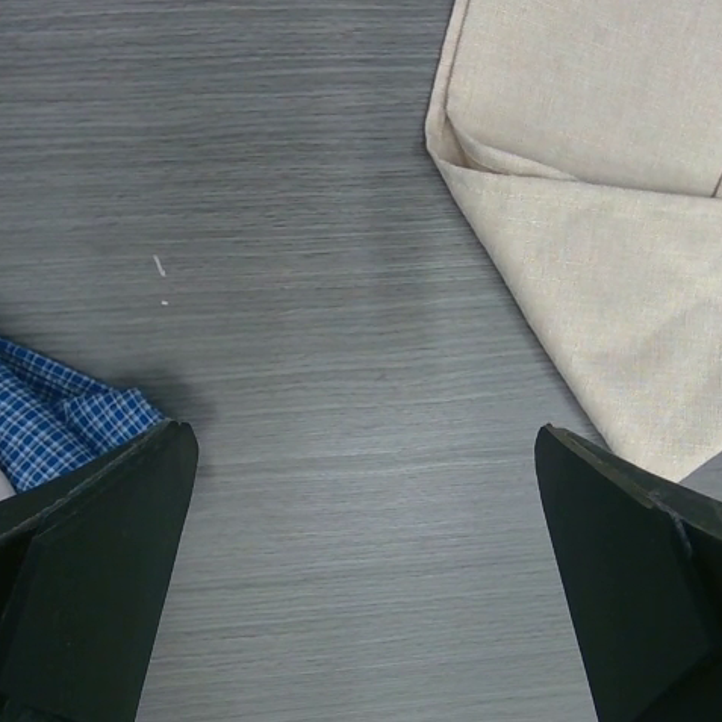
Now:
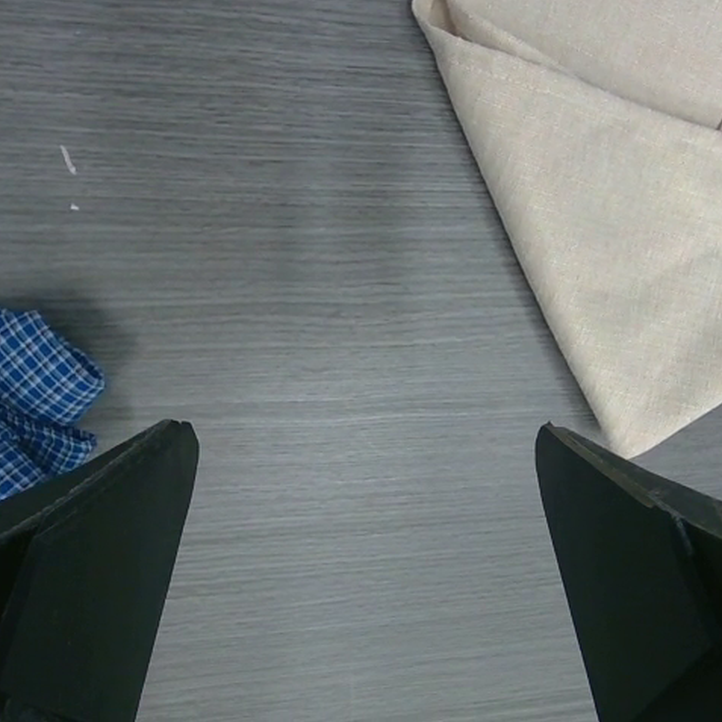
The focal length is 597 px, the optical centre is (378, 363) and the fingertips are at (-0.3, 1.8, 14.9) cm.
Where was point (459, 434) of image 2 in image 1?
[500, 479]
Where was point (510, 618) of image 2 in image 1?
[565, 657]
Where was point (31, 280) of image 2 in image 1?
[131, 363]
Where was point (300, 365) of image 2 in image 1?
[353, 423]
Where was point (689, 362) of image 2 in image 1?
[698, 405]
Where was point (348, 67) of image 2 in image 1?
[380, 172]
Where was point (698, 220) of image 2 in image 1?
[685, 275]
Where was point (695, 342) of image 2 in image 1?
[701, 386]
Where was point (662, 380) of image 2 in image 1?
[673, 425]
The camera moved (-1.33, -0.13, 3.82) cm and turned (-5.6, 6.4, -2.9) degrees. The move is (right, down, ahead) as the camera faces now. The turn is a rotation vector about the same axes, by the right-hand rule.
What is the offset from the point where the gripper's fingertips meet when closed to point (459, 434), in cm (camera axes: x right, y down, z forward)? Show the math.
Match in image 1: (500, 479)
Lens distortion: small
Without the rotation = (500, 479) rotated by (5.6, -6.4, 2.9) degrees = (426, 422)
Parallax in x = 426 - 459 = -33 px
Pixels from centre = 426 - 378 = 48 px
Depth = (focal length * move right - pixels from centre * move ahead) / parallax = (597 * (-1.33) - 48 * 3.82) / (-33) = (-794.01 - 183.36) / (-33) = -977.37 / (-33) = 29.6 cm
Right of the camera = (x - centre x) * depth / focal length = (459 - 378) * 29.6 / 597 = 4.0 cm
Down from the camera = (y - centre y) * depth / focal length = (434 - 363) * 29.6 / 597 = 3.5 cm
Offset = (right, down, depth) - fingertips = (4.0, 3.5, 29.6) - (-0.3, 1.8, 14.9) = (4.3, 1.7, 14.7) cm
Would the fingertips close on that exact spot? no
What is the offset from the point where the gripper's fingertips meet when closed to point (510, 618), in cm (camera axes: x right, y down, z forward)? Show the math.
Match in image 1: (565, 657)
Lens distortion: small
Without the rotation = (565, 657) rotated by (5.6, -6.4, 2.9) degrees = (475, 588)
Parallax in x = 475 - 510 = -35 px
Pixels from centre = 475 - 378 = 97 px
Depth = (focal length * move right - pixels from centre * move ahead) / parallax = (597 * (-1.33) - 97 * 3.82) / (-35) = (-794.01 - 370.54) / (-35) = -1164.55 / (-35) = 33.3 cm
Right of the camera ≈ 7.4 cm
Down from the camera ≈ 14.4 cm
Offset = (right, down, depth) - fingertips = (7.4, 14.4, 33.3) - (-0.3, 1.8, 14.9) = (7.7, 12.6, 18.4) cm
Would the fingertips close on that exact spot? no
